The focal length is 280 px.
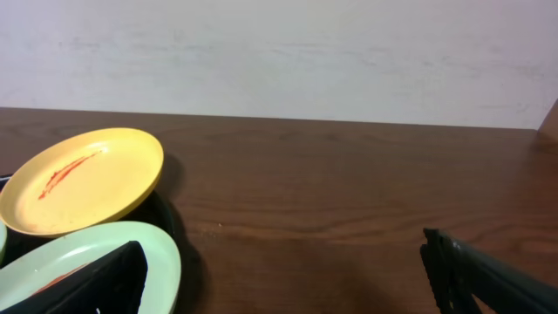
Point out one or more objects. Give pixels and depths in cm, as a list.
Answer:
- plain off-white wall [279,52]: 52.7 cm

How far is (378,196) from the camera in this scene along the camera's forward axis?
0.388 m

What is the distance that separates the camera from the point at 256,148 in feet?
1.605

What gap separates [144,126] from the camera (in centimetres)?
55.2

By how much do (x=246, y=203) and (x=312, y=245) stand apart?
10.3 centimetres

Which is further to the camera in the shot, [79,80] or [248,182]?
[79,80]

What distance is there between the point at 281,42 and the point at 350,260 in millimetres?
392

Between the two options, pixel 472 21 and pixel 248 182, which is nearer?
pixel 248 182

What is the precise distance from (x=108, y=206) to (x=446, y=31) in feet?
1.947

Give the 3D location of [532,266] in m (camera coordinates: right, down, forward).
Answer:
(0.271, 0.117, 0.297)

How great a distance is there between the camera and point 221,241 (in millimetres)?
316

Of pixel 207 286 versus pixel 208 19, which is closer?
pixel 207 286

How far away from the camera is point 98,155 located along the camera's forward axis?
395mm

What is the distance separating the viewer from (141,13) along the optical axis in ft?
1.643

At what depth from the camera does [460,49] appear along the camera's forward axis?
0.509 m

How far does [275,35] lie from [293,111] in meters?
0.152

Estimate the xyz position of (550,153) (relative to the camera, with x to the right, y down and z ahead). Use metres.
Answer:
(0.489, -0.003, 0.500)

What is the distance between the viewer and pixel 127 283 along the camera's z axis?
0.288 feet
